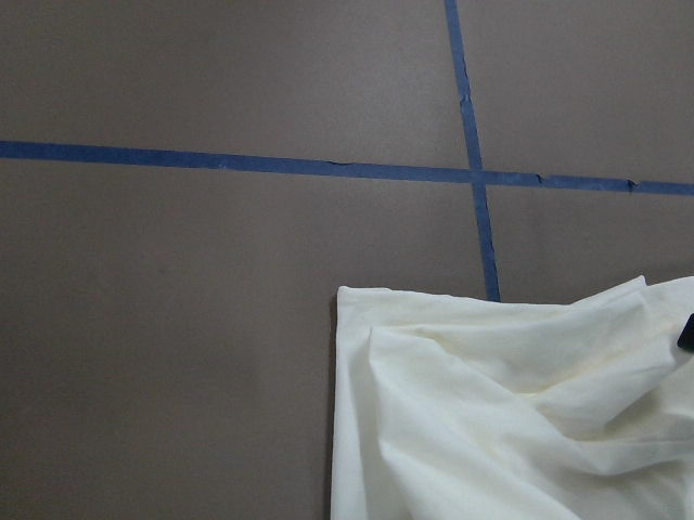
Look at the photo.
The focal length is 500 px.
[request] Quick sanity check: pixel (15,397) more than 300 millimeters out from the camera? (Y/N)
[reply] N.
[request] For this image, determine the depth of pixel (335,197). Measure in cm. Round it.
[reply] Around 31 centimeters.
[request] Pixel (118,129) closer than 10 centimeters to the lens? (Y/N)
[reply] N.
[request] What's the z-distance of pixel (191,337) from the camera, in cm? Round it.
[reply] Around 27 centimeters.
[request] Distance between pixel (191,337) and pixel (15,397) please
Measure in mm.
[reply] Around 84 millimeters.
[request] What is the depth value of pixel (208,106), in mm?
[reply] Around 302 millimeters.
